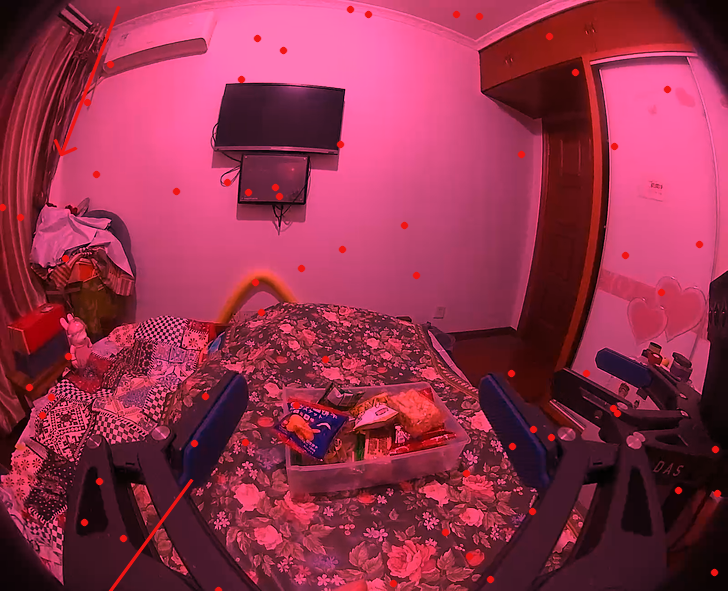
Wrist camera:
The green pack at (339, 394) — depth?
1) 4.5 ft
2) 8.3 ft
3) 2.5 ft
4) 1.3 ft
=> 4)
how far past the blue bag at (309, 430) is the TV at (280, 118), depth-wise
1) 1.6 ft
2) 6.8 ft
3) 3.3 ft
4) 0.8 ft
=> 3)
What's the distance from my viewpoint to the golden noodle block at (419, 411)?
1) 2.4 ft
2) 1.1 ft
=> 2)
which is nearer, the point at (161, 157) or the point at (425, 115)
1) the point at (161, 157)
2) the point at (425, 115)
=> 1)
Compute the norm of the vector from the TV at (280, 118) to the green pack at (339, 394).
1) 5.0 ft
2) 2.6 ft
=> 1)
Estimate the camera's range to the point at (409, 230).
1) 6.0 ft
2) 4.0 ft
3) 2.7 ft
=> 1)
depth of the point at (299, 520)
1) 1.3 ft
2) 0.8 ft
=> 2)
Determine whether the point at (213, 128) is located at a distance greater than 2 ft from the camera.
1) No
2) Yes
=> 2)
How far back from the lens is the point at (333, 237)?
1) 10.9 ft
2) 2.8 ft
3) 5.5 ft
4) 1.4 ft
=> 3)
